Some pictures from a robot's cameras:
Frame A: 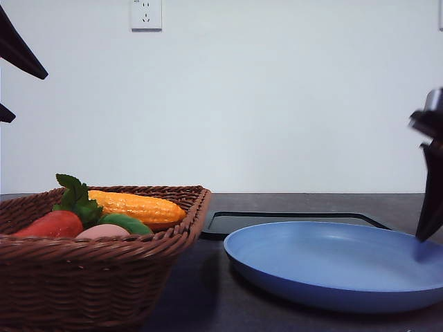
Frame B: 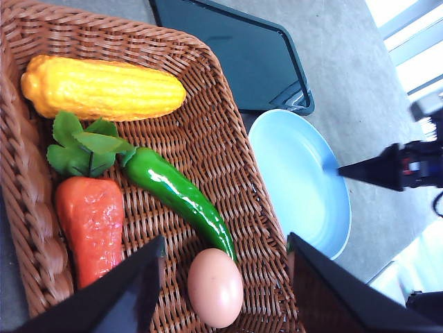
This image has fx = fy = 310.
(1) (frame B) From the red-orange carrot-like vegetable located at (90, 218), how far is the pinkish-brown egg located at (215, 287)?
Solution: Somewhere around 104 mm.
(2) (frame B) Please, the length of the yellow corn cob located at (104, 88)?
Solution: Roughly 132 mm at its longest.
